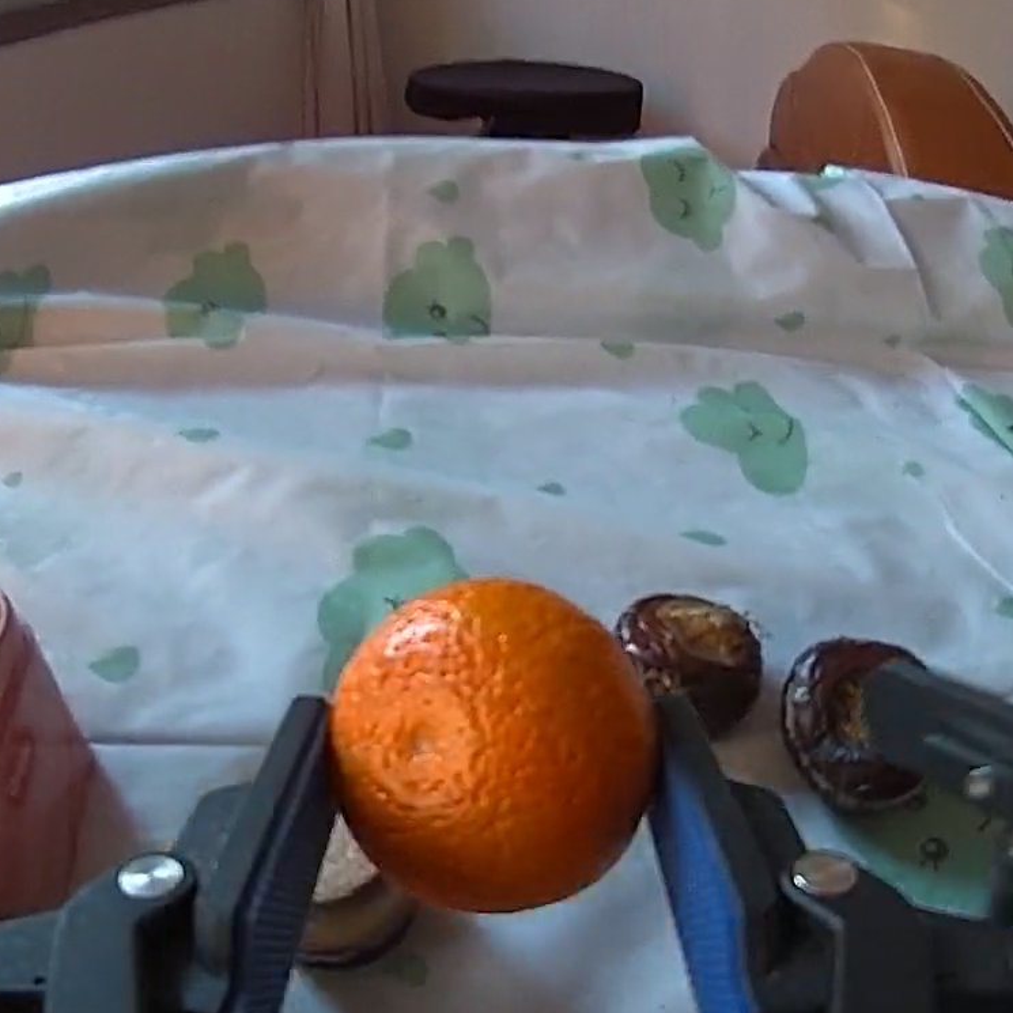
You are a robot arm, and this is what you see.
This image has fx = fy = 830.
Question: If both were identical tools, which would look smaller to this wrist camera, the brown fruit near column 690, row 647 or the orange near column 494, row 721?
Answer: the brown fruit

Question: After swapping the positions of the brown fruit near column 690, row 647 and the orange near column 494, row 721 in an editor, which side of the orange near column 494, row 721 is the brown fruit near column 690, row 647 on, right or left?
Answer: left

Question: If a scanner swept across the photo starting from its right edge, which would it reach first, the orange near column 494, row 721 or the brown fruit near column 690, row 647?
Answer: the brown fruit

